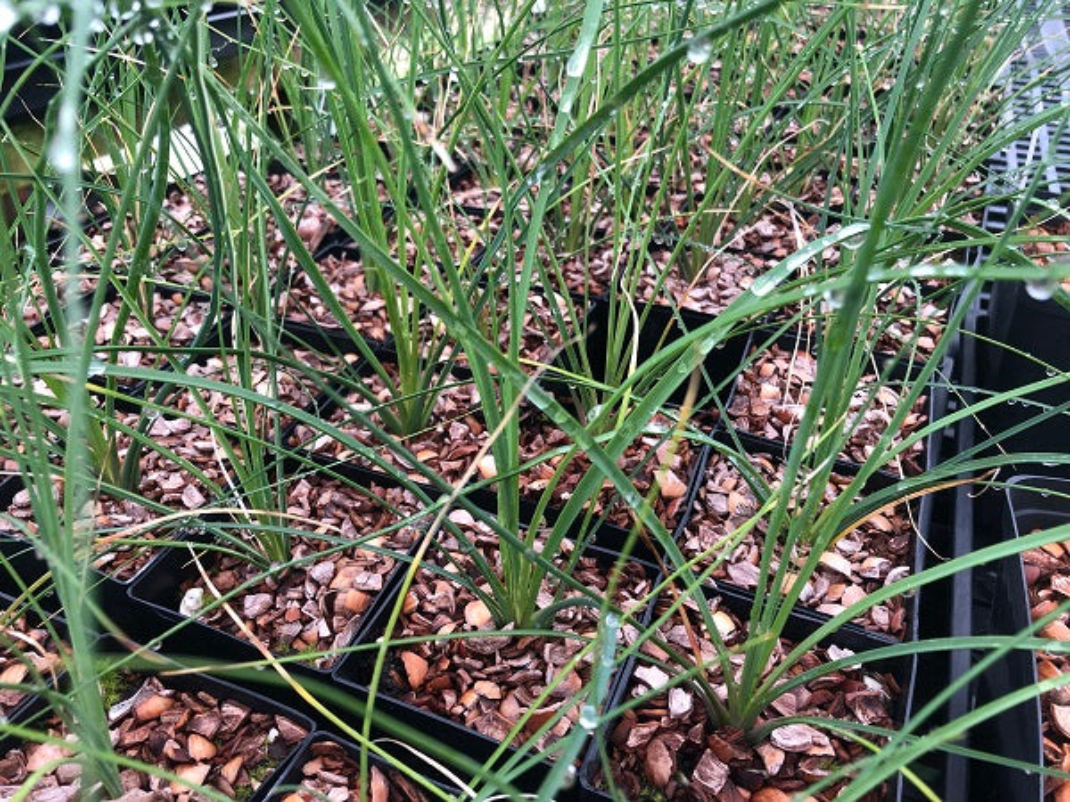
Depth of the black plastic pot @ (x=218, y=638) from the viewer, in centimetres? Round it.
36
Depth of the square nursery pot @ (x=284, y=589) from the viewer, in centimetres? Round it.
38
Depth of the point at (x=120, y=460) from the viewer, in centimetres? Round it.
41
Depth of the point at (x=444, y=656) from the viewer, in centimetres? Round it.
36
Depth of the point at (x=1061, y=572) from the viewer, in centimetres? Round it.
39
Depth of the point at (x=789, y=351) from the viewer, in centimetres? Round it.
50
